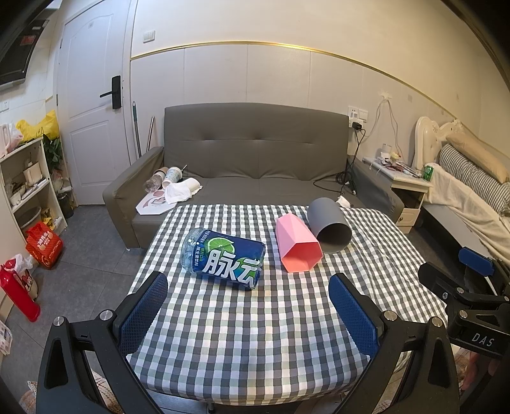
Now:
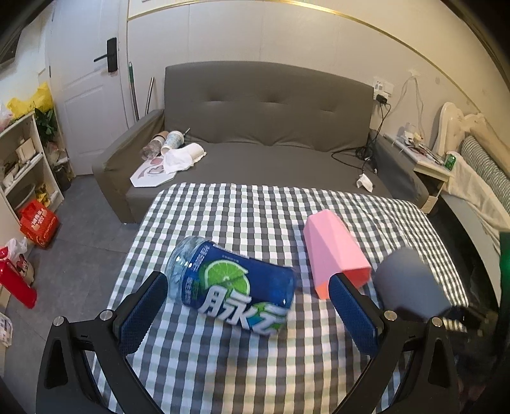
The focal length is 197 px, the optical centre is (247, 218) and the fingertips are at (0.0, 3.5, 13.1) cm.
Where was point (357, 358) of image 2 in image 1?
[321, 312]
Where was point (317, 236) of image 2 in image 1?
[282, 229]
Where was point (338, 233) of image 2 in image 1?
[295, 224]
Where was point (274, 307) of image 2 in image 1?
[250, 260]
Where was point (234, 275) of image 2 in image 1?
[225, 244]
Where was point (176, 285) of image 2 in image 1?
[188, 259]
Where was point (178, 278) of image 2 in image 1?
[189, 254]
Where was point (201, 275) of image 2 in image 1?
[205, 244]
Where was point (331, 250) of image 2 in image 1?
[289, 234]
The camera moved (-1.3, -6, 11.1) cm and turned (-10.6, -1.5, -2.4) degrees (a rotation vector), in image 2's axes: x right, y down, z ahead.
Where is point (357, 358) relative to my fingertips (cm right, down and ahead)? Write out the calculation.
In image 1: (321, 312)
Lens distortion: too large to triangulate
Estimated depth ≈ 14.5 cm
Right of the camera ≈ 11.8 cm
Down from the camera ≈ 15.1 cm
From the fingertips = (right, down, depth) - fingertips = (11.8, 15.1, 14.5) - (0.0, 3.5, 13.1) = (11.8, 11.6, 1.4) cm
Between the fingers? no
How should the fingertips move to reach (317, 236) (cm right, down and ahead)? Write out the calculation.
In image 1: (282, 229)
Lens distortion: small
Without the rotation = (282, 229) rotated by (10.6, 1.5, 2.4) degrees = (288, 194)
Parallax in y = 194 - 236 = -42 px
Pixels from centre = 194 - 218 = -24 px
Depth = (focal length · move down - pixels from centre · move ahead) / parallax = (197 · (-6) - (-24) · 11.1) / (-42) = (-1182 - (-266.4)) / (-42) = -915.6 / (-42) = 21.8 cm
Right of the camera ≈ 8.1 cm
Down from the camera ≈ 2.2 cm
From the fingertips = (right, down, depth) - fingertips = (8.1, 2.2, 21.8) - (0.0, 3.5, 13.1) = (8.1, -1.3, 8.7) cm
Between the fingers? no
